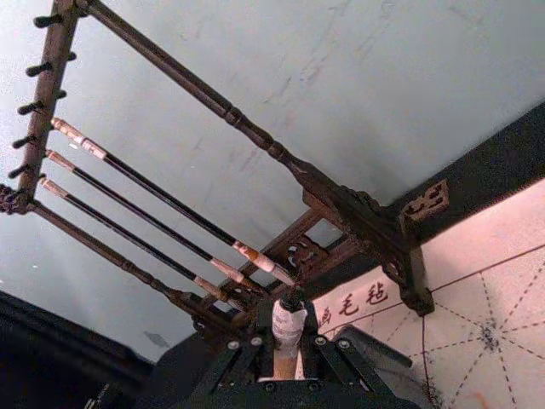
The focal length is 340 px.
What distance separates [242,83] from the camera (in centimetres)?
34.7

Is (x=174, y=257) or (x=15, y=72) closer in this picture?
(x=15, y=72)

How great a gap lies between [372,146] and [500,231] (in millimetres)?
152

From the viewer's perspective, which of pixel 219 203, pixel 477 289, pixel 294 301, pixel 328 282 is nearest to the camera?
pixel 294 301

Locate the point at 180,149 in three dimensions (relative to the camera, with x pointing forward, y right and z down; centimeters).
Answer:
(42.2, -11.3, -7.0)

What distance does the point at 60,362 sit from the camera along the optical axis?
84.6cm

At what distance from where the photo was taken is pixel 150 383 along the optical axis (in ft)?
2.708

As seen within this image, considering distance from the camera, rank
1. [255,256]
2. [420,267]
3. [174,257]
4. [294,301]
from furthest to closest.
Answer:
[174,257]
[255,256]
[420,267]
[294,301]

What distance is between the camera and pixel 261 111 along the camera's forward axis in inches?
14.24

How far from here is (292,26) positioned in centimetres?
30.0

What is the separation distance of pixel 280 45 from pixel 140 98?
0.178 meters

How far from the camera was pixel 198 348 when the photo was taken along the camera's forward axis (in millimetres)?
664

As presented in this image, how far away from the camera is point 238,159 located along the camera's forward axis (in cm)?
41.2

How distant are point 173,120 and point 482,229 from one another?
33.4 cm

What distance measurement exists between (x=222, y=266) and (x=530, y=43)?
327 millimetres

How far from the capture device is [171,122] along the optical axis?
39.9 centimetres

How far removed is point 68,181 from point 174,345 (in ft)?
1.695

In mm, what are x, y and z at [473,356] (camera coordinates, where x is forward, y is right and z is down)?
(204, 125, 93)

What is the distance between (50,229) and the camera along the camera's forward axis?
62.4cm

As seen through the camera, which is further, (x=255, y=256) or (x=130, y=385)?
(x=130, y=385)

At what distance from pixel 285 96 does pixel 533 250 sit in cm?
24.6

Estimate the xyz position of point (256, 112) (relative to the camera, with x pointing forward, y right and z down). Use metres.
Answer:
(0.363, -0.015, -0.100)

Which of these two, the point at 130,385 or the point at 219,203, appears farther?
the point at 130,385
